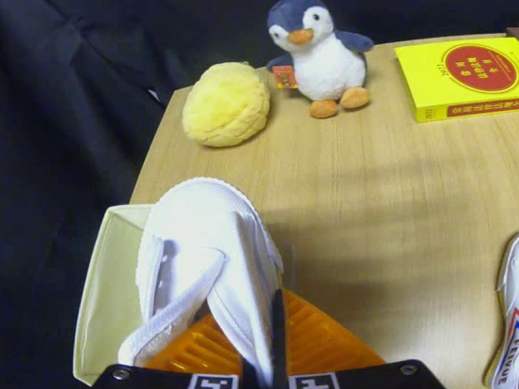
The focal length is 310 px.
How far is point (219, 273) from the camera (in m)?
0.124
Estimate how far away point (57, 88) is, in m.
0.777
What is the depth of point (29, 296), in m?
0.631
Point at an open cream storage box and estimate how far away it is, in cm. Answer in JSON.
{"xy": [113, 286], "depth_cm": 33.2}
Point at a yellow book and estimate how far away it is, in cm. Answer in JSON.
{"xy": [474, 79], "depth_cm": 39.5}
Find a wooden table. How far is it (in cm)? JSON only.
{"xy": [423, 202], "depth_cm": 36.9}
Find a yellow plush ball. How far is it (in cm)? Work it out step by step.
Location: (227, 103)
Endpoints: (188, 96), (269, 114)
Apparent size = √((269 − 188)² + (114 − 96)²) = 83 px
True size ≈ 14.3 cm
Depth = focal length × true size / apparent size = 310 × 14.3 / 83 = 53.4 cm
